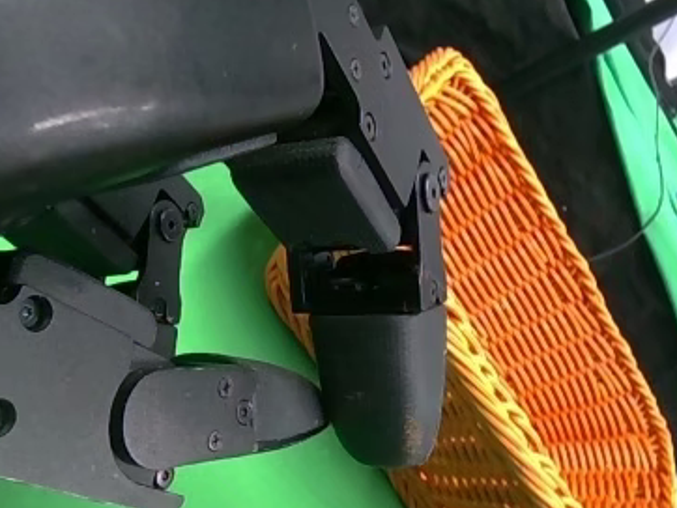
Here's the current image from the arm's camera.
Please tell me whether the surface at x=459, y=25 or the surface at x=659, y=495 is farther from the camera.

the surface at x=459, y=25

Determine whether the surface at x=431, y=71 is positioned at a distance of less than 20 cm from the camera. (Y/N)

N

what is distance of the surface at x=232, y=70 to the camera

7.9 cm

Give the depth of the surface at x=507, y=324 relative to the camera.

45.1 cm

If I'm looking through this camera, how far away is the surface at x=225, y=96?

7.8 cm

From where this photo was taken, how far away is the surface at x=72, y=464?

9.1 cm

